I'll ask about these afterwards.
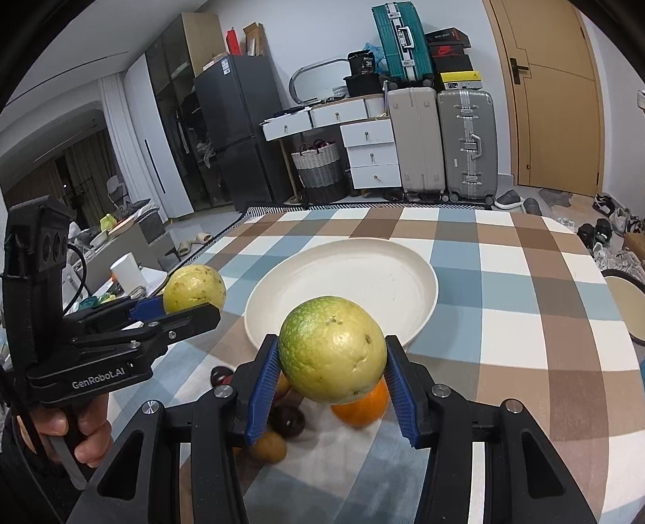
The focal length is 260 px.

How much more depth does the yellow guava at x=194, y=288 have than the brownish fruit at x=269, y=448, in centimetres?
3.1
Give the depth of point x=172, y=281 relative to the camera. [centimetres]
16.4
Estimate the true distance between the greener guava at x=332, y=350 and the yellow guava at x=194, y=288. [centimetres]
12.0
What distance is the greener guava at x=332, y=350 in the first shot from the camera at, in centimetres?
8.7
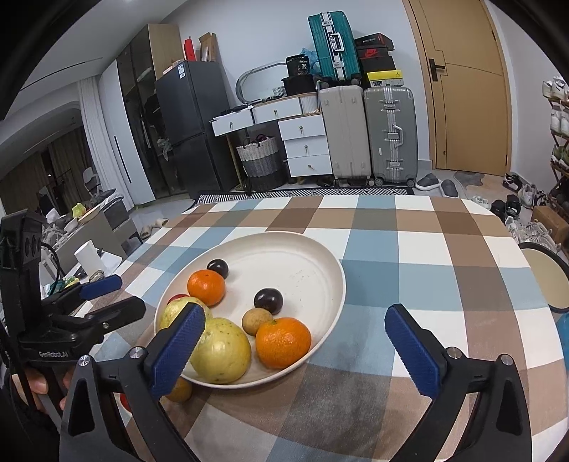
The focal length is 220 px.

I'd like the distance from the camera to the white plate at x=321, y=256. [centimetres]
22.5
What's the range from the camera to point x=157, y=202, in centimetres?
255.8
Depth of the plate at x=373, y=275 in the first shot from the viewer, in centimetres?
28.8
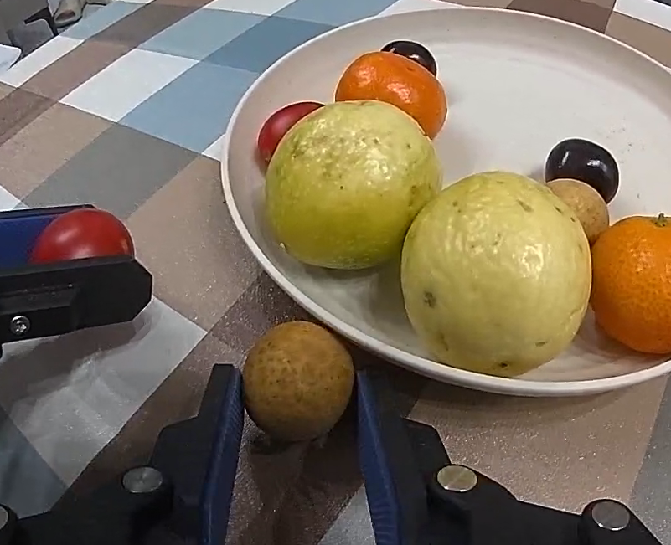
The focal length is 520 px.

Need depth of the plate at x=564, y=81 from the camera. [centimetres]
20.9
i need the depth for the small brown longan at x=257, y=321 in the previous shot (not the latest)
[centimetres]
16.0
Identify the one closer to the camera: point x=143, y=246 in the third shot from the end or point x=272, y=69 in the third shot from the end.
point x=143, y=246 in the third shot from the end
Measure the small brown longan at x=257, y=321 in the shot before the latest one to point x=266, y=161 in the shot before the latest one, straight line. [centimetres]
166.0
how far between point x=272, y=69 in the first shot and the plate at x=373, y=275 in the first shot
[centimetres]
230.2
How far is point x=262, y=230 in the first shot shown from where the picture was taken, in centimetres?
51.4
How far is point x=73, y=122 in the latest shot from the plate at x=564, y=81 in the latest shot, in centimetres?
25.2
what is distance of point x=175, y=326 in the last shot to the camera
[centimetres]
15.7
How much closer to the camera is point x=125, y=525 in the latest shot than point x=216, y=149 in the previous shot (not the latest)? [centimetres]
174.4
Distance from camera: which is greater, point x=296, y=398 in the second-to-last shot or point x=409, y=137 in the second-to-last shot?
point x=409, y=137 in the second-to-last shot
